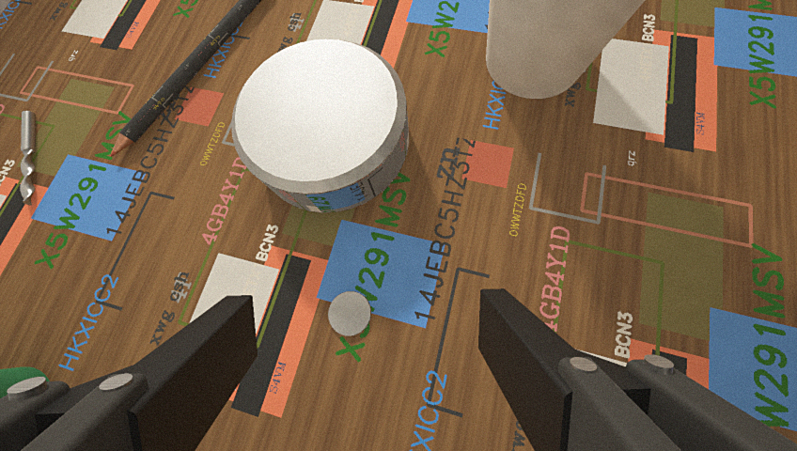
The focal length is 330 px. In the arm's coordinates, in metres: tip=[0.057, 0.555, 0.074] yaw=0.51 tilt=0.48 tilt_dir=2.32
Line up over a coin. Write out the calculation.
Coin: at (350, 313)
Where the gripper would land: (385, 322)
Offset right in the image ≈ -0.017 m
Offset up in the image ≈ 0.005 m
Image right, in the arm's axes = (cos(yaw), sin(yaw)) = (cos(0.51), sin(0.51)) = (0.873, 0.488)
Image up, in the arm's axes = (-sin(yaw), cos(yaw)) = (-0.488, 0.873)
Move = offset right × image right + offset up × image up = -0.017 × (0.873, 0.488) + 0.005 × (-0.488, 0.873) = (-0.017, -0.004) m
New position = tip + move = (0.057, 0.555) + (-0.017, -0.004) = (0.040, 0.551) m
Distance to move = √((-0.017)² + (-0.004)²) = 0.017 m
Already lined up (within 0.02 m)? 0.017 < 0.02, so yes
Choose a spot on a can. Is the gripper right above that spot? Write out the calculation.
Can: at (323, 125)
Where the gripper would land: (385, 322)
Offset right in the image ≈ -0.022 m
Offset up in the image ≈ 0.087 m
Image right, in the arm's axes = (cos(yaw), sin(yaw)) = (cos(0.51), sin(0.51)) = (0.873, 0.488)
Image up, in the arm's axes = (-sin(yaw), cos(yaw)) = (-0.488, 0.873)
Move = offset right × image right + offset up × image up = -0.022 × (0.873, 0.488) + 0.087 × (-0.488, 0.873) = (-0.062, 0.065) m
New position = tip + move = (0.057, 0.555) + (-0.062, 0.065) = (-0.005, 0.620) m
Distance to move = √((-0.062)² + 0.065²) = 0.090 m
Lined up (within 0.02 m)? 0.090 ≥ 0.02, so no
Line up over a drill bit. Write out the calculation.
Drill bit: at (27, 153)
Where the gripper would land: (385, 322)
Offset right in the image ≈ -0.212 m
Offset up in the image ≈ 0.103 m
Image right, in the arm's axes = (cos(yaw), sin(yaw)) = (cos(0.51), sin(0.51)) = (0.873, 0.488)
Image up, in the arm's axes = (-sin(yaw), cos(yaw)) = (-0.488, 0.873)
Move = offset right × image right + offset up × image up = -0.212 × (0.873, 0.488) + 0.103 × (-0.488, 0.873) = (-0.235, -0.014) m
New position = tip + move = (0.057, 0.555) + (-0.235, -0.014) = (-0.178, 0.541) m
Distance to move = √((-0.235)² + (-0.014)²) = 0.235 m
Already lined up (within 0.02 m)? 0.235 ≥ 0.02, so no
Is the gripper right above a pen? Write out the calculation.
Pen: at (183, 74)
Where the gripper would land: (385, 322)
Offset right in the image ≈ -0.120 m
Offset up in the image ≈ 0.148 m
Image right, in the arm's axes = (cos(yaw), sin(yaw)) = (cos(0.51), sin(0.51)) = (0.873, 0.488)
Image up, in the arm's axes = (-sin(yaw), cos(yaw)) = (-0.488, 0.873)
Move = offset right × image right + offset up × image up = -0.120 × (0.873, 0.488) + 0.148 × (-0.488, 0.873) = (-0.177, 0.071) m
New position = tip + move = (0.057, 0.555) + (-0.177, 0.071) = (-0.120, 0.626) m
Distance to move = √((-0.177)² + 0.071²) = 0.191 m
Lined up (within 0.02 m)? 0.191 ≥ 0.02, so no
